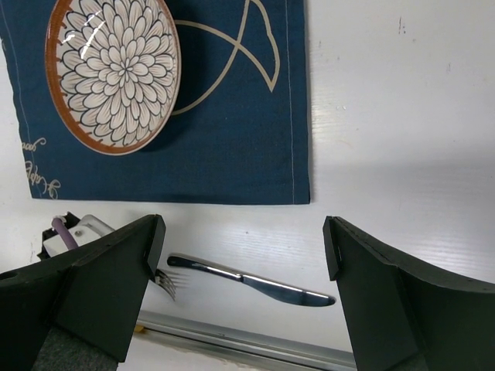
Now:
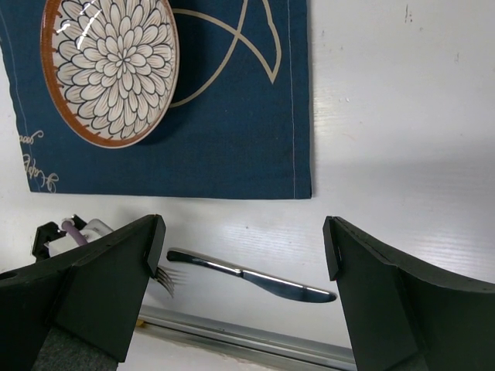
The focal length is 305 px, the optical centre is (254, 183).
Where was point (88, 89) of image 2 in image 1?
[91, 97]
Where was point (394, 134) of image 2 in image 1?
[389, 140]
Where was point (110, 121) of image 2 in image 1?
[112, 129]
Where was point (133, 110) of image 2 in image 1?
[135, 118]
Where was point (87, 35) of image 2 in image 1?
[91, 46]
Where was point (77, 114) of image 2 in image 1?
[80, 122]
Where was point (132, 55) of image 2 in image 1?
[135, 64]
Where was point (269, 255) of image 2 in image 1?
[269, 260]
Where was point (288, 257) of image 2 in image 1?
[287, 262]
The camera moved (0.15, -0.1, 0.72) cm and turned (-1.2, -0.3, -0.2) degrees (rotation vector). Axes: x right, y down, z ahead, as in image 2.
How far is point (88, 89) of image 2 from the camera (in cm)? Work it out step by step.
Same point in image 1: (91, 97)
Lens distortion: small
Corrected for the turn = (91, 97) rotated by (1.2, 0.3, 0.2) degrees = (92, 90)
Shift in x = 92 - 88 = 4 px, too small to triangulate
Depth by eye: about 38.8 cm
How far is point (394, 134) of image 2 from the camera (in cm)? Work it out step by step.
Same point in image 1: (389, 140)
Lens distortion: small
Corrected for the turn = (389, 140) rotated by (1.2, 0.3, 0.2) degrees = (392, 134)
Shift in x = 392 - 394 = -2 px, too small to triangulate
Depth by eye: about 27.4 cm
